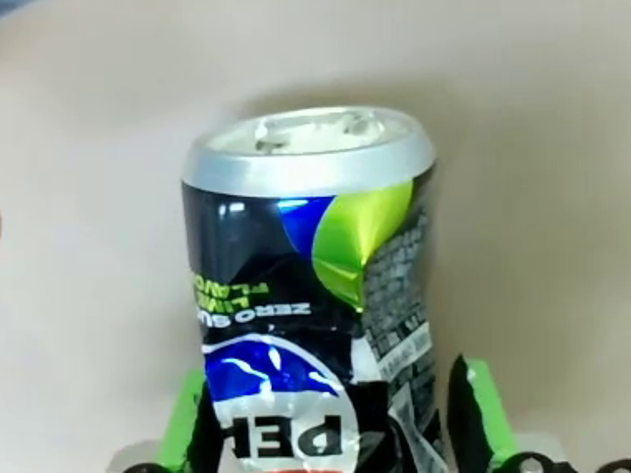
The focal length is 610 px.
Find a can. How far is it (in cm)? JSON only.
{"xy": [307, 214], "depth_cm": 10.2}
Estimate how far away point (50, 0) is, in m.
0.145
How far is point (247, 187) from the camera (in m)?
0.103
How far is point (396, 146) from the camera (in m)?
0.107
